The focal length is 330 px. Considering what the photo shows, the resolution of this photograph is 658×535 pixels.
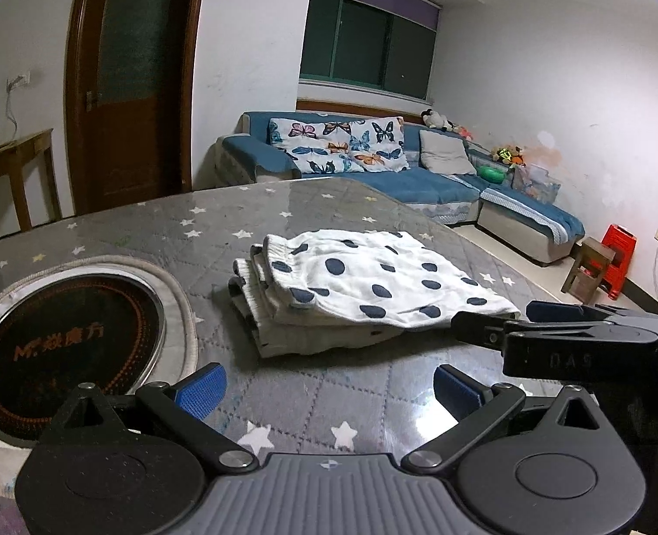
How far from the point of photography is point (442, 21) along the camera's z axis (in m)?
2.892

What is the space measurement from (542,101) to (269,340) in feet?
11.027

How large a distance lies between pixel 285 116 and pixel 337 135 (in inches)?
15.61

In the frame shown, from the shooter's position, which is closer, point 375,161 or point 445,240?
point 445,240

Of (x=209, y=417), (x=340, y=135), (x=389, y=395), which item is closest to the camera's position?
(x=209, y=417)

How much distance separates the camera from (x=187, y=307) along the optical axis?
0.292 metres

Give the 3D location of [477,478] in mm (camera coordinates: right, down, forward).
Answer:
(29, 40, 48)

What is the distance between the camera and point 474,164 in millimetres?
2852

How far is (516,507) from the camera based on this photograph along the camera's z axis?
37 millimetres

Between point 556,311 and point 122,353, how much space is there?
14.45 inches

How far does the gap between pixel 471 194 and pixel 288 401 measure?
97.85 inches

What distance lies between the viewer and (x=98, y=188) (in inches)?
72.74

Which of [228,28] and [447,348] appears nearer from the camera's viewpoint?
[447,348]

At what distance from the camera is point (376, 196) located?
0.657m

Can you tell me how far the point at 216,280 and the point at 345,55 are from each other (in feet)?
10.809

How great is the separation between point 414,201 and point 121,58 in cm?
227.5

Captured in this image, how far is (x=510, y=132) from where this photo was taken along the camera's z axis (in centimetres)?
268.7

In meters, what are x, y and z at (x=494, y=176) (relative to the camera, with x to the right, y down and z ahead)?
(1.501, -0.854, 2.599)

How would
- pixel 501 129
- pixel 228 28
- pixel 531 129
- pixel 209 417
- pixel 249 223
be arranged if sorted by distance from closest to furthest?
pixel 209 417 → pixel 249 223 → pixel 228 28 → pixel 531 129 → pixel 501 129

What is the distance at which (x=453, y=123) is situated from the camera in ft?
9.856

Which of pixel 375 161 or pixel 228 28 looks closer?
pixel 228 28

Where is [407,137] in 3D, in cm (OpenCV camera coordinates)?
(67.7, -113.8, 260.9)

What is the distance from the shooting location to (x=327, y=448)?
18.7cm
